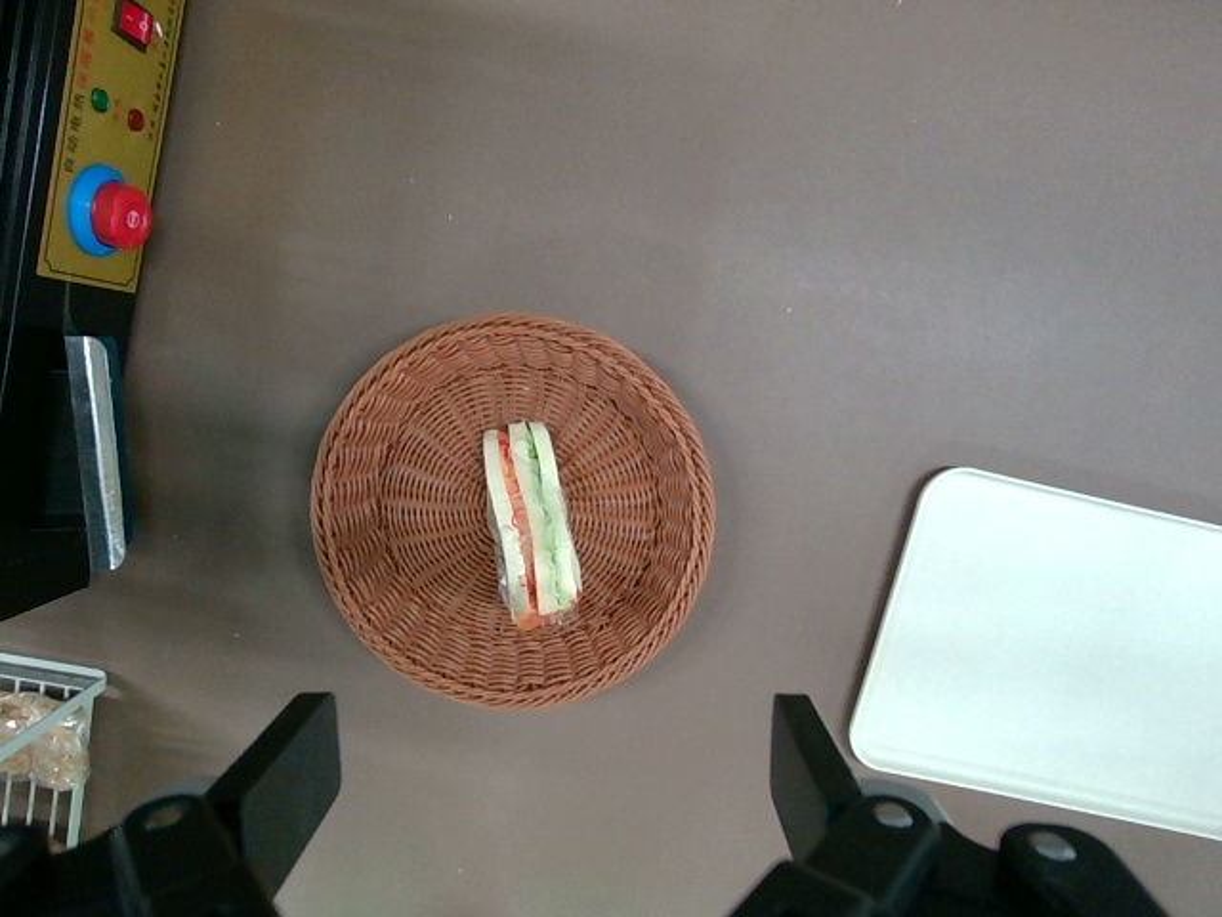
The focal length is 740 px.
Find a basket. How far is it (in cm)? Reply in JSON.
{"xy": [394, 575], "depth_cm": 58.5}
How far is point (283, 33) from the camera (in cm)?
53.7
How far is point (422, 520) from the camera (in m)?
0.583
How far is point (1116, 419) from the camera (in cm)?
58.8
